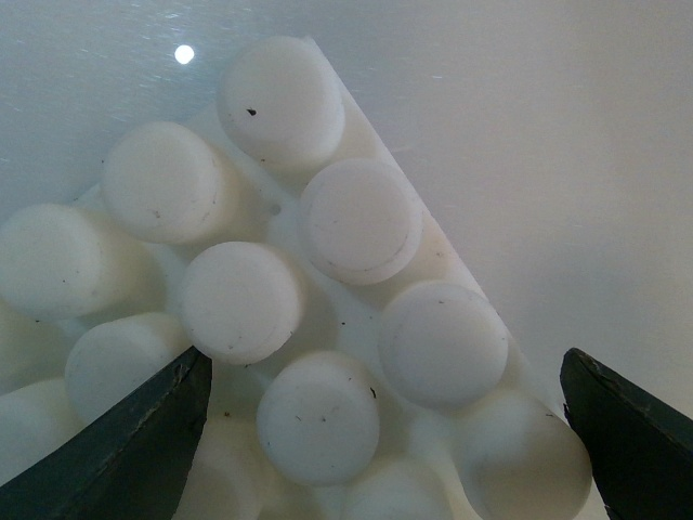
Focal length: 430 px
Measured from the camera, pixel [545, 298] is 4.5 inches away.
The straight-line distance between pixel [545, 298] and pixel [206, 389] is 3.5 inches.
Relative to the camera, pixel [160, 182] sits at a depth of 3.5 inches.
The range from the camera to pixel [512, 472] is 3.3 inches.
